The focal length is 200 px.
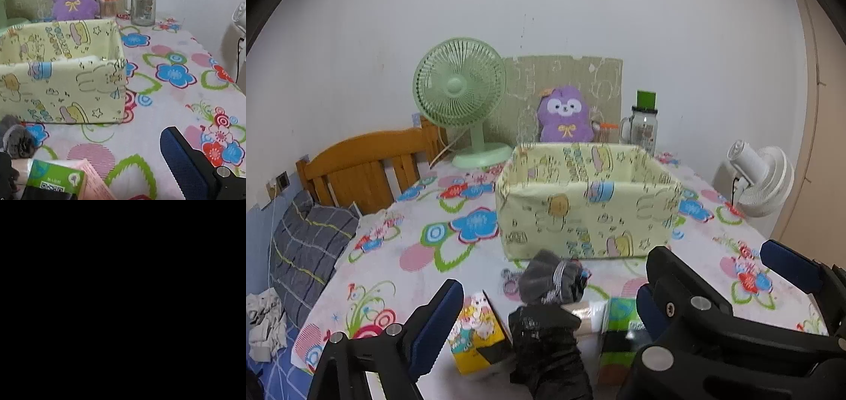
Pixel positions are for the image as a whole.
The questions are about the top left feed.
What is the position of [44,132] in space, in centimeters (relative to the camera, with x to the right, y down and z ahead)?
(-10.5, 4.6, 25.8)

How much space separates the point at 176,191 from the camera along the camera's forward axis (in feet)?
0.671

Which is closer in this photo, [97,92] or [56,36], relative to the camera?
[97,92]

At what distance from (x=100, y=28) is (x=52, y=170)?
24.9 centimetres

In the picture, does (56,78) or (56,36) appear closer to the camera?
(56,78)

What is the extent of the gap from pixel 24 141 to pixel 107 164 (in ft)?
0.327

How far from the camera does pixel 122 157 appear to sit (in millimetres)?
238

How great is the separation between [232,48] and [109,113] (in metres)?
0.824

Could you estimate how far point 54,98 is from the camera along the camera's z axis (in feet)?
0.773

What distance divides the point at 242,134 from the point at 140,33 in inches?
14.79

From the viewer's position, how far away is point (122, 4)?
66.1 centimetres

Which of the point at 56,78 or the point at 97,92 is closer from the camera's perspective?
the point at 56,78

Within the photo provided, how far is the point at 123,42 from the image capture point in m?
0.484

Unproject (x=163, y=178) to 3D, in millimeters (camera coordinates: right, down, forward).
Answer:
(49, 90, 217)

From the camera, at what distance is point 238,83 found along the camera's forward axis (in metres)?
0.987

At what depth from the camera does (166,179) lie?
21.7 cm

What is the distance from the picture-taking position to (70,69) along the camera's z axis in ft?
0.695
